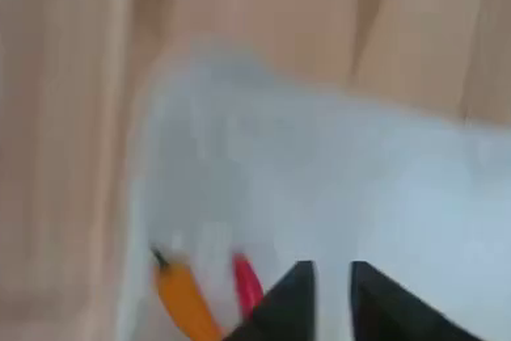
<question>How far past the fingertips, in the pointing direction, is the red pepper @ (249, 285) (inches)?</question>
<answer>3.3 inches</answer>
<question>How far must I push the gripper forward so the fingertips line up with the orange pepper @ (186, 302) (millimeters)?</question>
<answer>75 millimeters</answer>
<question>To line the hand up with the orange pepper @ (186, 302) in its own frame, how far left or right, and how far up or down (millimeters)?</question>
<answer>left: 62 millimeters and down: 53 millimeters</answer>
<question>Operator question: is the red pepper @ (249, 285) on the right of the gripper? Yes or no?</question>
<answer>no</answer>
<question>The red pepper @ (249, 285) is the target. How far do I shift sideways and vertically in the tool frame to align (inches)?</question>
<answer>left: 1.3 inches and down: 1.9 inches</answer>
